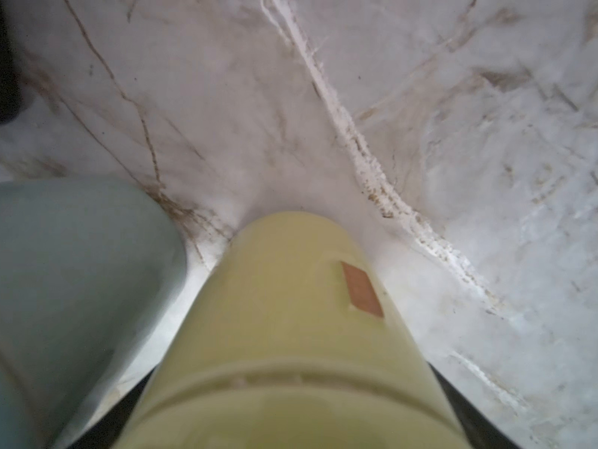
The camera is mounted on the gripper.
### Please report the distance between the lens and the surface at <224, 120>.
(A) 159 millimetres
(B) 113 millimetres
B

### For this image, determine the depth of the surface at <184, 167>.
(A) 69 millimetres
(B) 117 millimetres
(C) 200 millimetres
B

### If you measured straight from the surface at <118, 150> to the surface at <224, 120> with a ruler, what would you get?
(A) 104 millimetres
(B) 51 millimetres
(C) 209 millimetres
B

